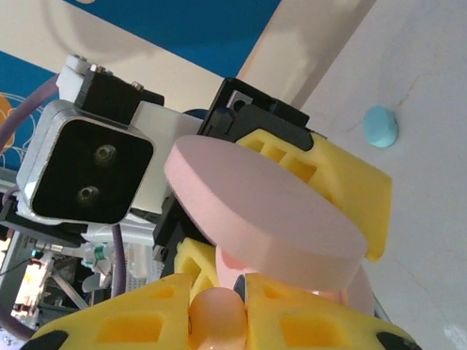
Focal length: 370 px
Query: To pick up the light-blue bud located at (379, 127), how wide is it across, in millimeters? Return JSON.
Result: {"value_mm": 46}
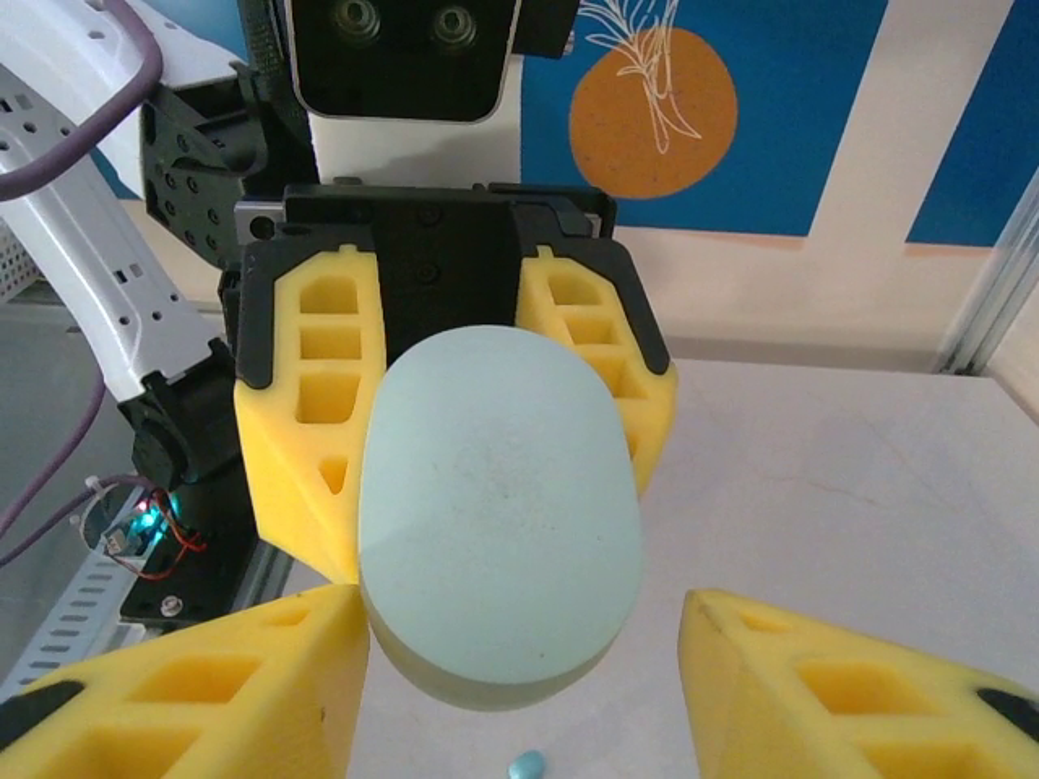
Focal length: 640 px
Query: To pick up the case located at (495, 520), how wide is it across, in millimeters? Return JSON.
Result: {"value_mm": 38}
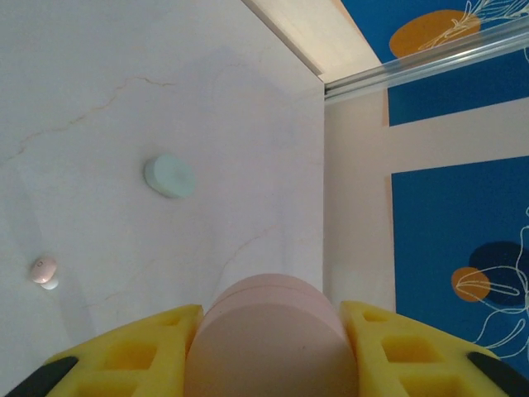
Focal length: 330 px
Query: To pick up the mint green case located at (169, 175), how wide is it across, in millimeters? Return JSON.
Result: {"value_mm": 62}
